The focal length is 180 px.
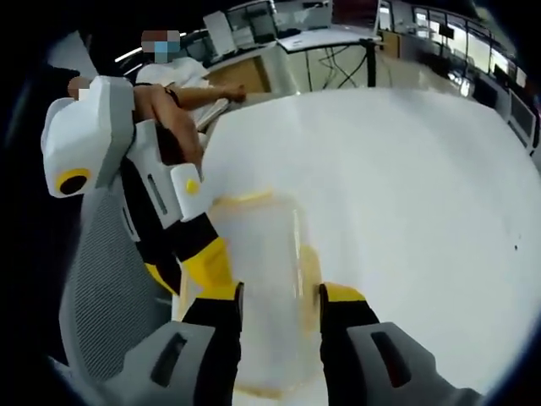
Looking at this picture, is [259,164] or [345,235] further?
[259,164]

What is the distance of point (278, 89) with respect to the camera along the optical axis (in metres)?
1.787

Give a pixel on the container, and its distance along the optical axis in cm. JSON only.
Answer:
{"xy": [262, 245], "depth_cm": 21.7}

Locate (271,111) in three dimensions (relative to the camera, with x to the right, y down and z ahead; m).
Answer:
(-0.015, -0.227, 0.388)

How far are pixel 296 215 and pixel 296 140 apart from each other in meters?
0.149

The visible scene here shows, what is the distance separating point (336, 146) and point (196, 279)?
0.269 meters

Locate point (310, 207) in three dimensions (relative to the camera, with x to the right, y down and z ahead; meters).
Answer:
(0.042, 0.002, 0.227)

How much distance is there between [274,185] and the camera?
26.1 centimetres

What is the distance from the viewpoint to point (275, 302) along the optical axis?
0.581ft

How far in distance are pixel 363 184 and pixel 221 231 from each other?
0.208 metres

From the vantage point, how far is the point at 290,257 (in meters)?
0.200

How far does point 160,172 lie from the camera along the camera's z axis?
0.083 meters

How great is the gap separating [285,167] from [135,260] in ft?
0.928

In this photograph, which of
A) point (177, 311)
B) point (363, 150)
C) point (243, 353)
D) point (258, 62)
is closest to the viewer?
point (243, 353)

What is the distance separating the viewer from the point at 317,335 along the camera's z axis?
147 mm

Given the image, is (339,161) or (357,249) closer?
(357,249)

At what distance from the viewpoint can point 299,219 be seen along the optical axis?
0.729 ft

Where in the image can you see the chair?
(101, 279)

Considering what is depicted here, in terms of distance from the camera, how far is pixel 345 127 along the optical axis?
293mm
